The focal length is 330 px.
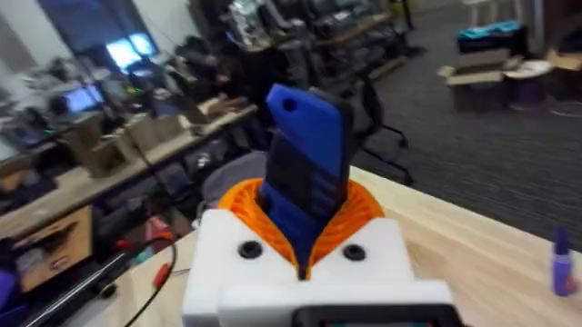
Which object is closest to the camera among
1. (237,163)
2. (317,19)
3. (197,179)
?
(237,163)

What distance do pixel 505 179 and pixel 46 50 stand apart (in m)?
5.991

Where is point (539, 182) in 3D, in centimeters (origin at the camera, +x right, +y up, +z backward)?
(148.4, -14.4, -201.6)

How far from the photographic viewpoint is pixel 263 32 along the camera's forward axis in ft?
15.085

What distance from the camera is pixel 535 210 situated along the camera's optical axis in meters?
1.835

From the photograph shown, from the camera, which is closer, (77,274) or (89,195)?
(77,274)

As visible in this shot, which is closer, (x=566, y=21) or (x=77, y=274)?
(x=77, y=274)

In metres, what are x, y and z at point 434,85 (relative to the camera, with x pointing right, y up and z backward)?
(1.620, 0.851, -3.880)

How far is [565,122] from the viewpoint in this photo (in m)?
2.473

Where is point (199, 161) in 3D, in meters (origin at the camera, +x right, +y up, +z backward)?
(-0.839, -0.024, -2.919)

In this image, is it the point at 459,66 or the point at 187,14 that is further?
the point at 187,14

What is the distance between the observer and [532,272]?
53.1 centimetres

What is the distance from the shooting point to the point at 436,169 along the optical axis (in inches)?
97.53

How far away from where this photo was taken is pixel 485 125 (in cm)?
280.1

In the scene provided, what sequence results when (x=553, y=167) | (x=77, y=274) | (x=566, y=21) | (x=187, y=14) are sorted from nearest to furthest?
(x=77, y=274) → (x=553, y=167) → (x=566, y=21) → (x=187, y=14)

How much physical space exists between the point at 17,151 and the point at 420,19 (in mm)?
6172

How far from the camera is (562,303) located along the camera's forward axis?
47.7cm

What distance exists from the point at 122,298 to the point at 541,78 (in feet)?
10.847

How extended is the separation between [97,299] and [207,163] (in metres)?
2.127

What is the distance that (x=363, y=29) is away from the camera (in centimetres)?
414.3

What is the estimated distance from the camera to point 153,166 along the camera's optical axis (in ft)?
6.620

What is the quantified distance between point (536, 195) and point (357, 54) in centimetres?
301.4

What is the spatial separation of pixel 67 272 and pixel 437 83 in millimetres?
3889
